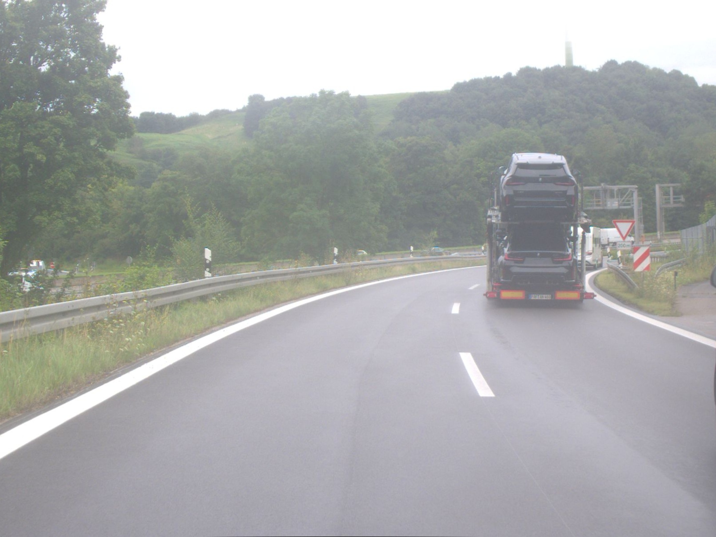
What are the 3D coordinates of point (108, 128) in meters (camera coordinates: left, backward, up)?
(5.95, -36.48, 3.32)

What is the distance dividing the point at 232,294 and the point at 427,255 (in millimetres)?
44698

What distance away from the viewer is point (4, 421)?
12.4m

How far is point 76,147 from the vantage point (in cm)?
3580

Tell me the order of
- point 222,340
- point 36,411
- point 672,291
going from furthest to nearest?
point 672,291 → point 222,340 → point 36,411

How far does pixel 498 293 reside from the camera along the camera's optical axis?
3559cm

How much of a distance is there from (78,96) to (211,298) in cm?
857

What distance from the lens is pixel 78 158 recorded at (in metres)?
35.9

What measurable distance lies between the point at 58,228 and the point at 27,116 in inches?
119

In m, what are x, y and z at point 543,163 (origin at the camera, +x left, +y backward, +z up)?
(-4.23, -35.16, 2.39)

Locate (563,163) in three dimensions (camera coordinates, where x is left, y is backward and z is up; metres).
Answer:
(-4.70, -35.23, 2.39)

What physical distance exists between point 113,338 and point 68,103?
2104 cm

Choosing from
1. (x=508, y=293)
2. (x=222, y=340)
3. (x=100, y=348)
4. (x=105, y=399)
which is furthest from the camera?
(x=508, y=293)

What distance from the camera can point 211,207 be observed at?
3277 centimetres

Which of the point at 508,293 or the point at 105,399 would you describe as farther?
the point at 508,293

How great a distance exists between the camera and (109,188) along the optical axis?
1454 inches

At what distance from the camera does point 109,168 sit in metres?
36.7

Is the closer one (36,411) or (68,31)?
(36,411)

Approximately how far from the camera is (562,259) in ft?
116

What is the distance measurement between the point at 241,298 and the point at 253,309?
2468mm

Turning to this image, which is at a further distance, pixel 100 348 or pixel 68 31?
pixel 68 31

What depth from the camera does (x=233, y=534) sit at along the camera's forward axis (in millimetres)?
7893

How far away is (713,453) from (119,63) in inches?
1116
